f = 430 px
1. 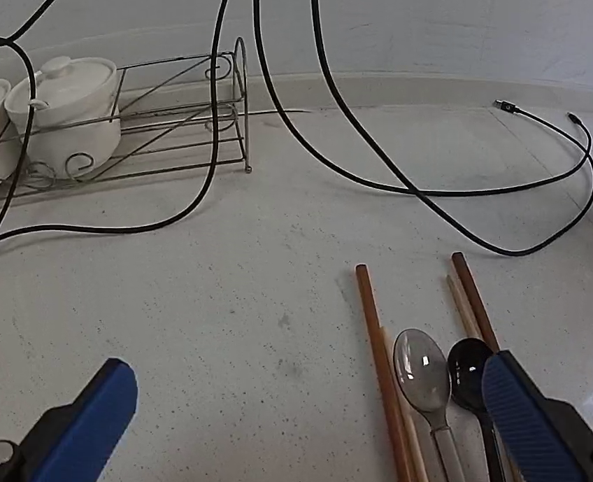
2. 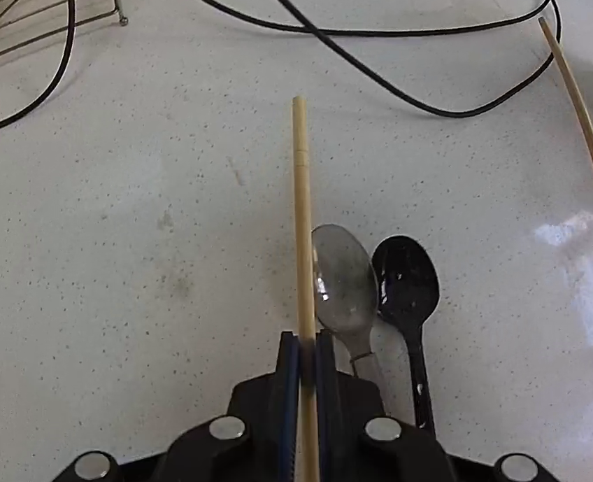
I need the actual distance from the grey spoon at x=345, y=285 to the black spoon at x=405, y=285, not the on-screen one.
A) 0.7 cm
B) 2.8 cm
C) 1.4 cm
B
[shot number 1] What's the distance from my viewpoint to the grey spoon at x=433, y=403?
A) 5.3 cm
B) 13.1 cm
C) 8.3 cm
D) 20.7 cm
D
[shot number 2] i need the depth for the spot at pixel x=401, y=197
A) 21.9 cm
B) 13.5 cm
A
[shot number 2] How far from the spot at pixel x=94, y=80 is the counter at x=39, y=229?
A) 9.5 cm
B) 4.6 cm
A
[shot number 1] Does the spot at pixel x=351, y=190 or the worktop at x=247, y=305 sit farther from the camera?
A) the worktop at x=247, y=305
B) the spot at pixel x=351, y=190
B
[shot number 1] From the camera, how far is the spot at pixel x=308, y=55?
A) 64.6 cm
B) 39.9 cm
B
